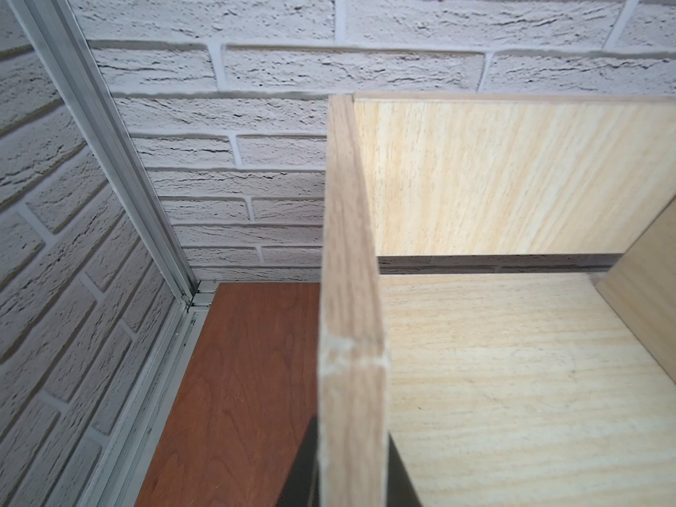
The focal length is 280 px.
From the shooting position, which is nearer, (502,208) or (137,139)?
(502,208)

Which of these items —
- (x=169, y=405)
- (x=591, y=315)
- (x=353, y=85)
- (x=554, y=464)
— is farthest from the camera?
(x=169, y=405)

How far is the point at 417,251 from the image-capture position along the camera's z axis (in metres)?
0.17

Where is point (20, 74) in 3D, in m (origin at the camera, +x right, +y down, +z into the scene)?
(-0.301, -0.160, 0.275)

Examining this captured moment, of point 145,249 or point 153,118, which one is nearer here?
point 153,118

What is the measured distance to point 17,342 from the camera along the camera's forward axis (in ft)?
0.96

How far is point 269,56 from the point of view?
31.9cm

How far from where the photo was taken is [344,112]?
0.375 feet

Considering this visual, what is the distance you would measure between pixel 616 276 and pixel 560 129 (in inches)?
4.50

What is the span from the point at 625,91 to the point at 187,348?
722 mm

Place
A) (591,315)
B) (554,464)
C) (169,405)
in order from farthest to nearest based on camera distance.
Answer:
(169,405) > (591,315) > (554,464)

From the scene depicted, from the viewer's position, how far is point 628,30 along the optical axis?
304mm

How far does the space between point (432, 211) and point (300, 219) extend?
34.1cm

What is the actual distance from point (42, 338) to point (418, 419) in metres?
0.39

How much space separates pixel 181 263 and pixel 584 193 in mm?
560

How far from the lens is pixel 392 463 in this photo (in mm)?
77

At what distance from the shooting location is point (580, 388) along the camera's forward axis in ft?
0.49

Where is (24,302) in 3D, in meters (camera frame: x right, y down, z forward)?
(-0.312, 0.045, 0.295)

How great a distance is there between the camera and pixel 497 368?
157mm

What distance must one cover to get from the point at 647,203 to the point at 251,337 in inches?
18.23

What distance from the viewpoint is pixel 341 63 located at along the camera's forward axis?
32.1cm

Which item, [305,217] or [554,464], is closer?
[554,464]

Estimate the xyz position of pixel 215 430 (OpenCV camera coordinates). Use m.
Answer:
(-0.155, 0.210, 0.372)
